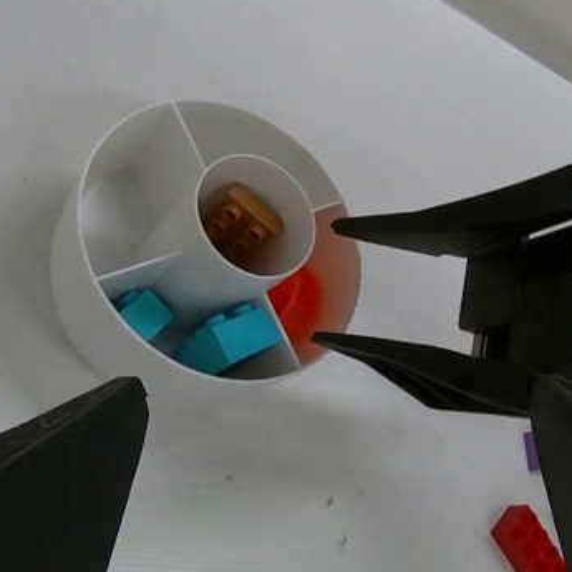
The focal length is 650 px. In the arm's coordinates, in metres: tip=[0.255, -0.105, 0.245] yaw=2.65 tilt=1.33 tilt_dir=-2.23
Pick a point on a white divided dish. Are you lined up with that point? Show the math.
White divided dish: at (131, 234)
Going straight down, the gripper lands at: (82, 497)
Error right in the image ≈ 0.000 m
Error up in the image ≈ 0.143 m
Image right, in the arm's axes = (cos(yaw), sin(yaw)) = (cos(2.65), sin(2.65)) = (-0.882, 0.472)
Image up, in the arm's axes = (-sin(yaw), cos(yaw)) = (-0.472, -0.882)
Move = error right * image right + error up * image up = 0.000 * (-0.882, 0.472) + 0.143 * (-0.472, -0.882) = (-0.067, -0.126) m
Goal = tip + move = (0.255, -0.105) + (-0.067, -0.126) = (0.188, -0.231) m
Length of the move = sqrt((-0.067)^2 + (-0.126)^2) = 0.143 m
Lined up (within 0.02 m)? 0.143 >= 0.02, so no
